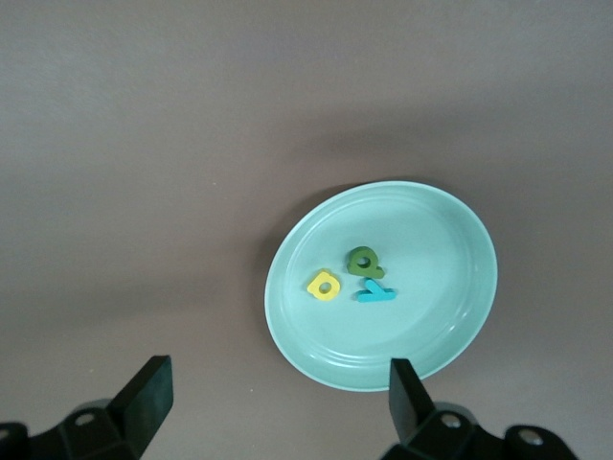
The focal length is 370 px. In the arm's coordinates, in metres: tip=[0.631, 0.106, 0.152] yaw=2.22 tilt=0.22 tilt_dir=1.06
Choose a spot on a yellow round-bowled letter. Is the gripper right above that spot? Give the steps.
Yellow round-bowled letter: pixel (324, 286)
Where the gripper would land: (278, 257)
Gap right in the image ≈ 0.039 m
Gap up in the image ≈ -0.038 m
Image right, in the arm's axes = (cos(yaw), sin(yaw)) = (cos(2.22), sin(2.22)) = (-0.605, 0.797)
Image up, in the arm's axes = (-sin(yaw), cos(yaw)) = (-0.797, -0.605)
Move = gap right × image right + gap up × image up = 0.039 × (-0.605, 0.797) + (-0.038) × (-0.797, -0.605) = (0.007, 0.054) m
Target = tip + move = (0.631, 0.106) + (0.007, 0.054) = (0.638, 0.160) m
Length of the move = √(0.007² + 0.054²) = 0.054 m
Lined up (within 0.02 m)? 0.054 ≥ 0.02, so no
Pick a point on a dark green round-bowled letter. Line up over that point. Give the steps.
Dark green round-bowled letter: pixel (364, 261)
Where the gripper would land: (278, 257)
Gap right in the image ≈ 0.073 m
Gap up in the image ≈ -0.016 m
Image right, in the arm's axes = (cos(yaw), sin(yaw)) = (cos(2.22), sin(2.22)) = (-0.605, 0.797)
Image up, in the arm's axes = (-sin(yaw), cos(yaw)) = (-0.797, -0.605)
Move = gap right × image right + gap up × image up = 0.073 × (-0.605, 0.797) + (-0.016) × (-0.797, -0.605) = (-0.031, 0.068) m
Target = tip + move = (0.631, 0.106) + (-0.031, 0.068) = (0.600, 0.174) m
Length of the move = √((-0.031)² + 0.068²) = 0.075 m
Lined up to begin with (within 0.02 m)? 0.075 ≥ 0.02, so no
